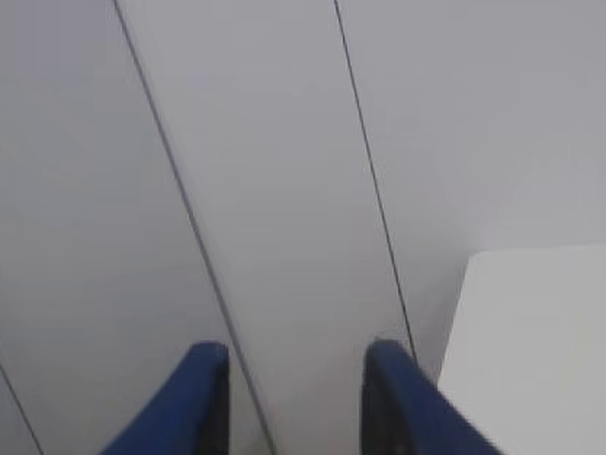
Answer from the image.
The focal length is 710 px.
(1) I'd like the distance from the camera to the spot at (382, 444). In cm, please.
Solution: 10.0 cm, roughly.
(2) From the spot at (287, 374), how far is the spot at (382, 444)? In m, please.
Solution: Somewhere around 1.277 m.
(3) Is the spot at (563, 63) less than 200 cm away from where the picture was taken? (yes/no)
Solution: yes
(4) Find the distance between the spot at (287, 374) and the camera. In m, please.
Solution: Estimated at 1.352 m.
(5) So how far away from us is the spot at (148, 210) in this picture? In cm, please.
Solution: The spot at (148, 210) sits about 113.6 cm away.
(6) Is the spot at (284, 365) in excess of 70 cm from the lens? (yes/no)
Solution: yes
